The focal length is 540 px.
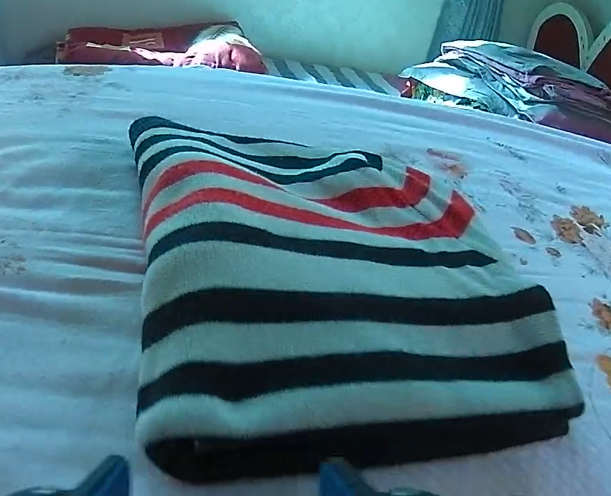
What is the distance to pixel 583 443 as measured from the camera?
0.262 metres

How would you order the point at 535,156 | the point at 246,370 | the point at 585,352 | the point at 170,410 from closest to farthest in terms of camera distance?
the point at 170,410 < the point at 246,370 < the point at 585,352 < the point at 535,156

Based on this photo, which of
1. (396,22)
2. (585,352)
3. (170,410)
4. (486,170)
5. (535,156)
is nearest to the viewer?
(170,410)

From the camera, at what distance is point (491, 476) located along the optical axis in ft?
0.752

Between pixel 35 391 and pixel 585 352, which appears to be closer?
pixel 35 391

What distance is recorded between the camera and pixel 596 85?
1396mm

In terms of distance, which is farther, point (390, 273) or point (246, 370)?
point (390, 273)

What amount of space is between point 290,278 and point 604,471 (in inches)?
8.10

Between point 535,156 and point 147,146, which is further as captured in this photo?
point 535,156

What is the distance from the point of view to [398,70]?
212.9cm

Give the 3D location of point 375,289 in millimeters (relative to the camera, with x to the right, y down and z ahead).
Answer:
(35, 20, 263)

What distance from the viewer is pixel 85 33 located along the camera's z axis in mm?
1661

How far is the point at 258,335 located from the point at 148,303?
5.5 cm

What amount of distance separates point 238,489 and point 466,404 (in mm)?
108

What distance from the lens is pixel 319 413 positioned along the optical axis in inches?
8.10

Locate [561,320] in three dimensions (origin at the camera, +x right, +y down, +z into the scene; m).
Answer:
(0.191, 0.046, 0.363)

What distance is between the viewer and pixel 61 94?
52.8 centimetres

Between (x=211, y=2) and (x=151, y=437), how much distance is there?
6.436ft

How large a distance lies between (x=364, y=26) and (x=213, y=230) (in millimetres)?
1989

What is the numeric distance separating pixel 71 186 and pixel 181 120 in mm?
165

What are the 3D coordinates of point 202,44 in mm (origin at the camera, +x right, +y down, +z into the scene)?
(-306, -666, 1620)

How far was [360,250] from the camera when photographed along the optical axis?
0.289 metres

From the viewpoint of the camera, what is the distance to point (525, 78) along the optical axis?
130.5cm
